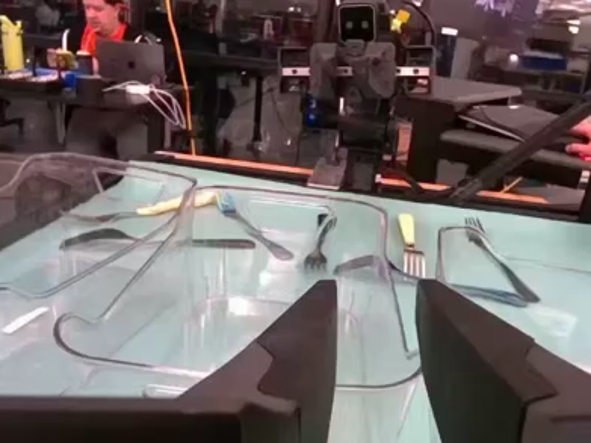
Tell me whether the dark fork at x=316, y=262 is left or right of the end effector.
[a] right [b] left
[b] left

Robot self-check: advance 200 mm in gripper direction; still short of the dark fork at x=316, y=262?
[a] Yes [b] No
[a] Yes

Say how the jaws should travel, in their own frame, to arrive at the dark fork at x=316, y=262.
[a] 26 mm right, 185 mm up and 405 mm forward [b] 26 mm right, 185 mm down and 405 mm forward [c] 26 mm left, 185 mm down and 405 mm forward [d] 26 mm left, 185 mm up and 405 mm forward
[c] 26 mm left, 185 mm down and 405 mm forward

